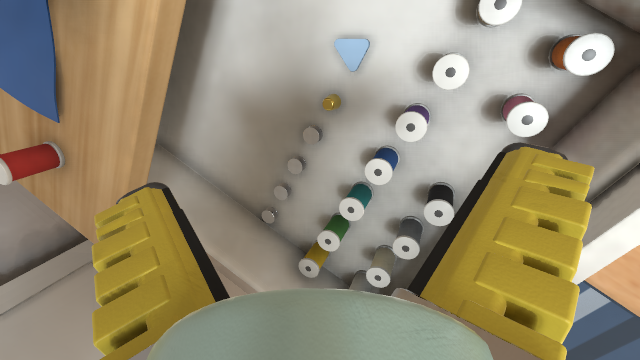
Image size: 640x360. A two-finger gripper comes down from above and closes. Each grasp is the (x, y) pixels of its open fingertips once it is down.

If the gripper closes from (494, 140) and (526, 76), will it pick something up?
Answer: Yes

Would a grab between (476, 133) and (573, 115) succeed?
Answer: No

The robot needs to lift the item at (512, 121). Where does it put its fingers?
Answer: [[493, 130], [551, 92]]

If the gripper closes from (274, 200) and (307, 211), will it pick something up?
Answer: No

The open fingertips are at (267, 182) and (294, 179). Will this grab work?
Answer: No

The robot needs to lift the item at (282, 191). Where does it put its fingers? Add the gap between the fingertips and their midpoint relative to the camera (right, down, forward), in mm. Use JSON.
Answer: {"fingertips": [[273, 178], [293, 201]], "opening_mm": 41, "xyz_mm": [-49, 14, 422]}

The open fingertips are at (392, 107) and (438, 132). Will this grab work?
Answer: Yes

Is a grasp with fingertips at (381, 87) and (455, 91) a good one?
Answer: No

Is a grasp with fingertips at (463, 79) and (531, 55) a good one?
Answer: No

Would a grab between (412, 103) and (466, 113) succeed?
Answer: No

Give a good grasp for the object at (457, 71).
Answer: [[424, 63], [481, 75]]

